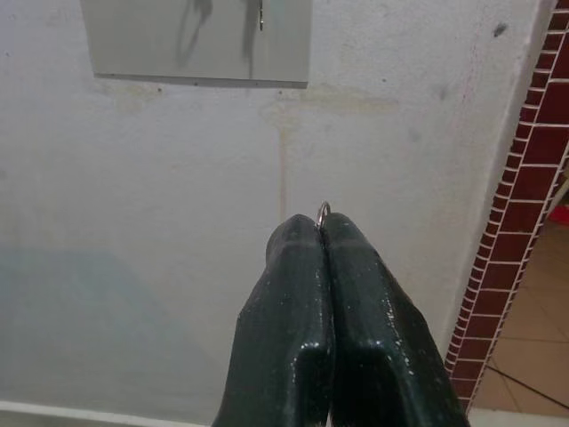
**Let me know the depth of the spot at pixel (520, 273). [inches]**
20.1 in

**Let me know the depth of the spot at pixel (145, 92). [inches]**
19.0 in

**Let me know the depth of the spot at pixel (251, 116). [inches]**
19.0 in

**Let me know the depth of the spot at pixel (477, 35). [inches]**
16.6 in

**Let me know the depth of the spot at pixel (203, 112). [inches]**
19.1 in

